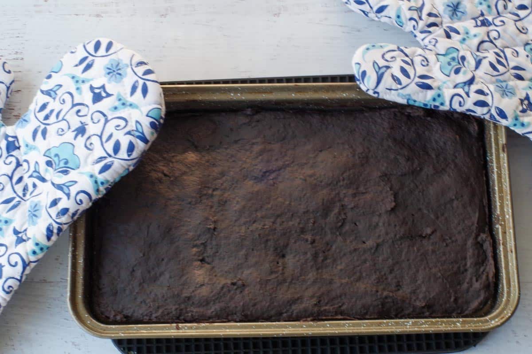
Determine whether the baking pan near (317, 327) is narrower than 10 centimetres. No.
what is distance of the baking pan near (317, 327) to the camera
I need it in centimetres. 60.8 centimetres.
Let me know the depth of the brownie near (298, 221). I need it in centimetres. 62.9 centimetres.
